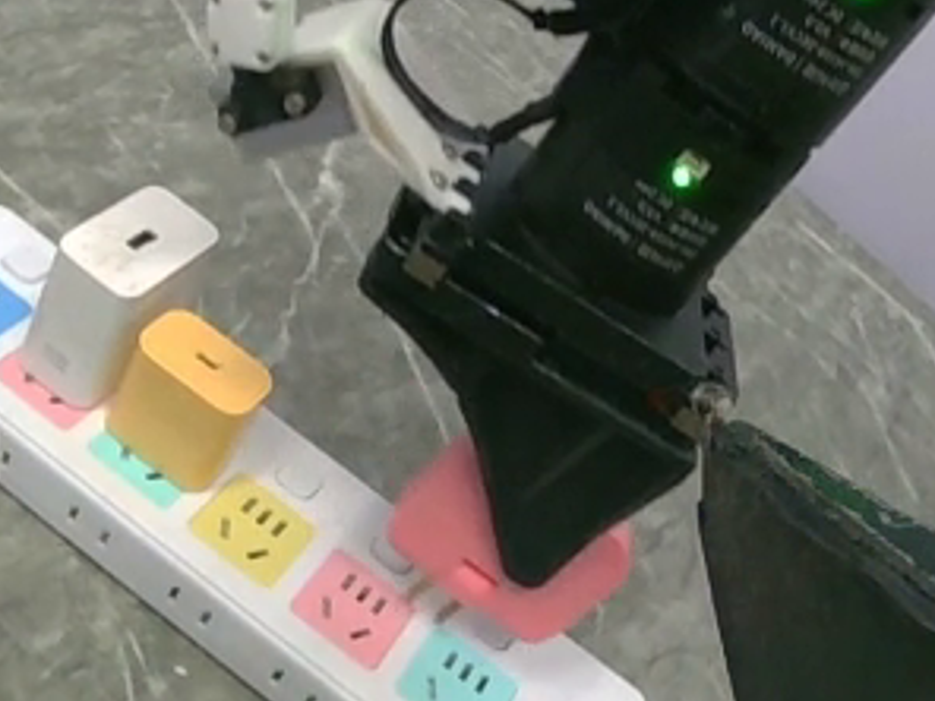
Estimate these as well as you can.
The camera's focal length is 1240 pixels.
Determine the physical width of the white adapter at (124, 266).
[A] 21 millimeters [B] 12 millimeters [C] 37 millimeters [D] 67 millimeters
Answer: C
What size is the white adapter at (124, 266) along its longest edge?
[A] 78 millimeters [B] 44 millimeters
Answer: A
